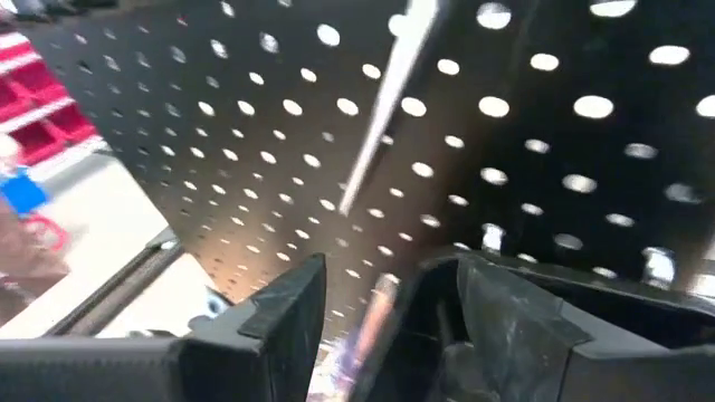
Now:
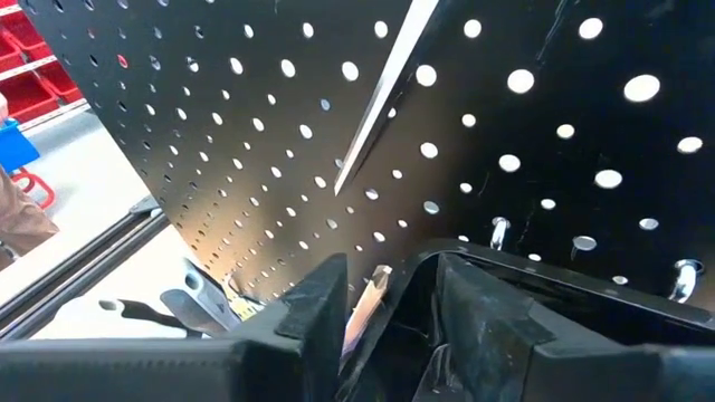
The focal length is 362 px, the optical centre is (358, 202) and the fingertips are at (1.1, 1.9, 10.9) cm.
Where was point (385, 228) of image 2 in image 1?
[391, 243]
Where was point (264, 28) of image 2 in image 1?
[270, 75]
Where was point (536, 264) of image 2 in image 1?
[530, 263]
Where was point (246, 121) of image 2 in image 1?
[255, 154]
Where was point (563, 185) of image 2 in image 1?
[546, 193]
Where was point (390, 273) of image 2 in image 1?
[396, 282]
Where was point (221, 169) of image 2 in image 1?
[235, 199]
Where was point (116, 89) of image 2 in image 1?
[137, 135]
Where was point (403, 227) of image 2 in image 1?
[408, 240]
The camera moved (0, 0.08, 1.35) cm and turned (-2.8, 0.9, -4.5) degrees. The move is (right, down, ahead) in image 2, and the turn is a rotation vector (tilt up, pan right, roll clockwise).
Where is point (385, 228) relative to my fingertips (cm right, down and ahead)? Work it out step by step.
Same point in image 1: (391, 243)
Lens distortion: small
Corrected for the turn = (391, 243) rotated by (2.8, -0.9, 4.5) degrees = (383, 227)
Shift in x = 383 − 385 = -2 px, too small to triangulate
Depth ≈ 15.5 cm
Right of the camera = (x − centre x) × depth / focal length = (385 − 358) × 15.5 / 362 = 1.2 cm
Down from the camera = (y − centre y) × depth / focal length = (228 − 202) × 15.5 / 362 = 1.1 cm
From the fingertips = (right, down, depth) − fingertips = (1.2, 1.1, 15.5) − (1.1, 1.9, 10.9) = (0.1, -0.8, 4.6) cm
Between the fingers? no
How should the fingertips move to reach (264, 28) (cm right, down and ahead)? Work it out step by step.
Same point in image 1: (270, 75)
Lens distortion: small
Corrected for the turn = (270, 75) rotated by (2.8, -0.9, 4.5) degrees = (273, 47)
Shift in y = 47 − 28 = 19 px
Pixels from centre = 47 − 202 = -155 px
Depth = (focal length × move down − pixels from centre × move ahead) / shift = (362 × 0.08 − (-155) × 1.35) / 19 = (28.96 − (-209.25)) / 19 = 238.21 / 19 = 12.5 cm
Right of the camera = (x − centre x) × depth / focal length = (264 − 358) × 12.5 / 362 = -3.2 cm
Down from the camera = (y − centre y) × depth / focal length = (28 − 202) × 12.5 / 362 = -6.0 cm
From the fingertips = (right, down, depth) − fingertips = (-3.2, -6.0, 12.5) − (1.1, 1.9, 10.9) = (-4.3, -7.9, 1.6) cm
Between the fingers? no
